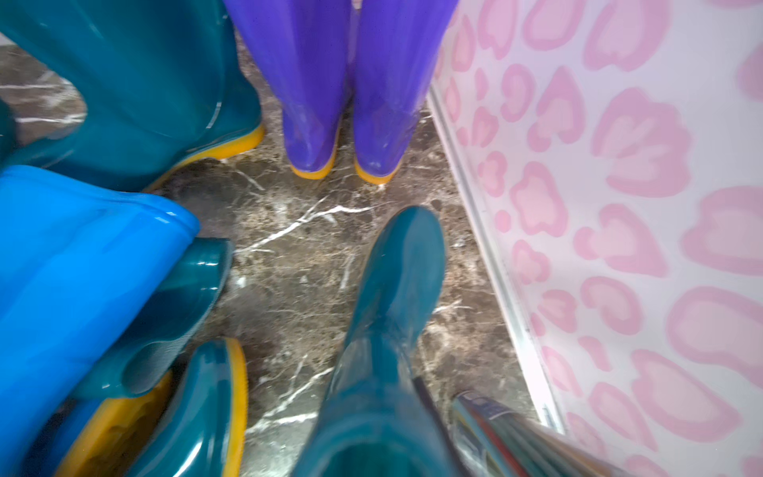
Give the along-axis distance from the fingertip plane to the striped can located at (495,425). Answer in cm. Around 8.2 centimeters forward.
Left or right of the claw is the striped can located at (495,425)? Looks like right.
